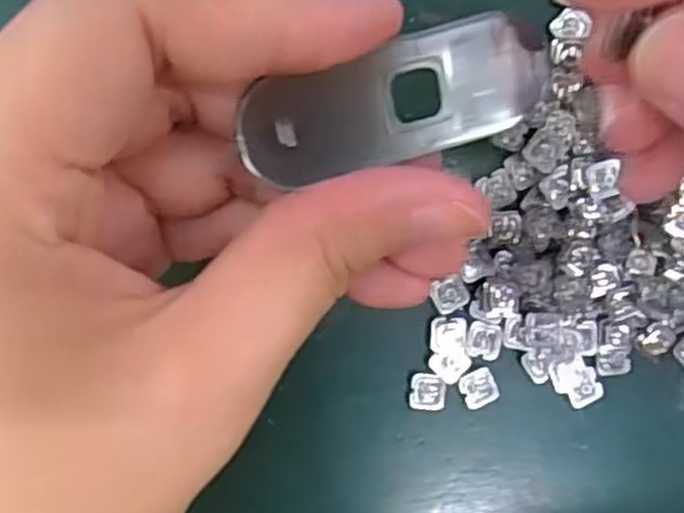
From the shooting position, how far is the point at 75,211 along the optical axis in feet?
0.316

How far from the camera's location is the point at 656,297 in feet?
0.744

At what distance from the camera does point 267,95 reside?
4.76 inches

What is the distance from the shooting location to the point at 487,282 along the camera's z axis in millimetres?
224

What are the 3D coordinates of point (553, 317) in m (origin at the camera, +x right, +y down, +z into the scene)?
(0.059, 0.017, 0.225)

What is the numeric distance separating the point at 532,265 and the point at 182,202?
0.124 m

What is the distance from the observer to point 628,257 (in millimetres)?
224

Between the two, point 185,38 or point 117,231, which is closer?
point 185,38

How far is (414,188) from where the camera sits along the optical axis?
0.124 metres

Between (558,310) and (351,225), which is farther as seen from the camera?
(558,310)

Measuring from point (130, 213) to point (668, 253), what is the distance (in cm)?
16.3

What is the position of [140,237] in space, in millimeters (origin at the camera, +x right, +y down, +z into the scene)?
(-34, -3, 130)

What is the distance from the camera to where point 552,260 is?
0.223m

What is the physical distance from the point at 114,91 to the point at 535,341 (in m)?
0.160

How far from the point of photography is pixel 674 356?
0.234 metres

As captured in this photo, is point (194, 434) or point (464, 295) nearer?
point (194, 434)

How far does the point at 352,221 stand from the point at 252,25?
0.033 m

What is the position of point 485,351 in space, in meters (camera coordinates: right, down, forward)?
(0.040, 0.027, 0.225)

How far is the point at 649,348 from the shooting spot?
0.760 ft

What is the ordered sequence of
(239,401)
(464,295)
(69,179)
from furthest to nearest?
(464,295), (239,401), (69,179)

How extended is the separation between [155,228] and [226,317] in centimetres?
2.7

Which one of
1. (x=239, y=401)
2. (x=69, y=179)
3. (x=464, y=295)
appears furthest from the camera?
(x=464, y=295)
